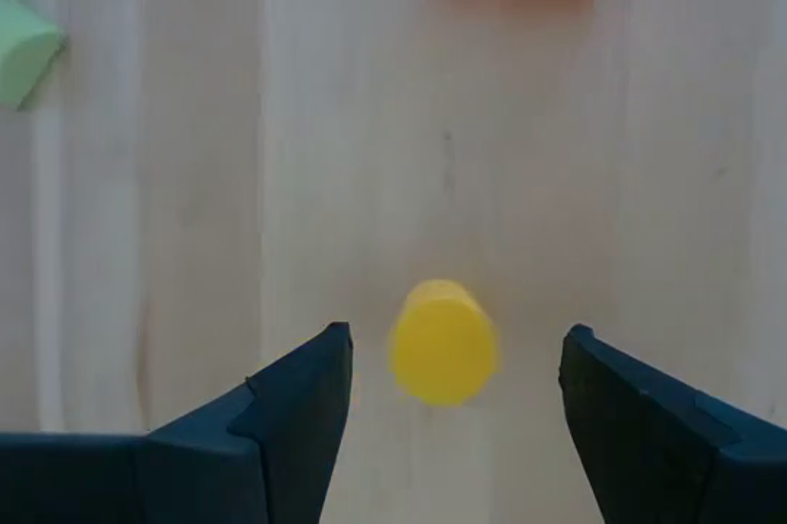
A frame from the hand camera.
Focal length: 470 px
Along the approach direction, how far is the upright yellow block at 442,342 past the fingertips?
Along the tool axis, the upright yellow block at 442,342 sits beyond the tool tip by 14 millimetres.
